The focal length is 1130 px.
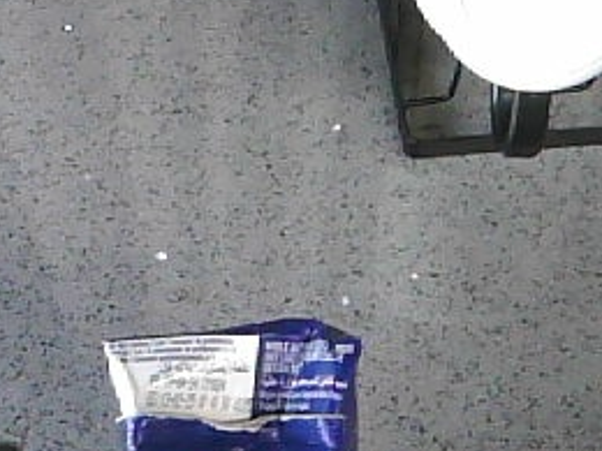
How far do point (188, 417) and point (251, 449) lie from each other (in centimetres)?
1.8

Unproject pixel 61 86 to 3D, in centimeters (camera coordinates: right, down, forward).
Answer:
(-11.9, -6.9, 57.3)

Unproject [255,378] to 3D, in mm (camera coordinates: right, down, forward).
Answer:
(-11, 39, 289)

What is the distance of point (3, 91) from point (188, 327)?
160 millimetres

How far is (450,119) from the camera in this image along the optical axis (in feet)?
1.832

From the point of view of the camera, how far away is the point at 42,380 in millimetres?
497

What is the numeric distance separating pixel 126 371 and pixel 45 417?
220 millimetres

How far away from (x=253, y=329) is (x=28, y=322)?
0.243m

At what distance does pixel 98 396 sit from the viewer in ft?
1.621

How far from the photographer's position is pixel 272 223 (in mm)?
537

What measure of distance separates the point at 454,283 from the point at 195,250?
4.77 inches

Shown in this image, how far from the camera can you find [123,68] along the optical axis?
1.905ft

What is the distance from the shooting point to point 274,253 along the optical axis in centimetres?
52.9

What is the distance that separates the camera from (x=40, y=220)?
0.535m

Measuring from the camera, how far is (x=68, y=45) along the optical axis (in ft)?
1.924

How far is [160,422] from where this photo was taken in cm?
28.0

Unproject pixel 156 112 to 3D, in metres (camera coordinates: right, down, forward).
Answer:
(-0.072, -0.056, 0.567)

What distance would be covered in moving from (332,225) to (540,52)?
5.66 inches
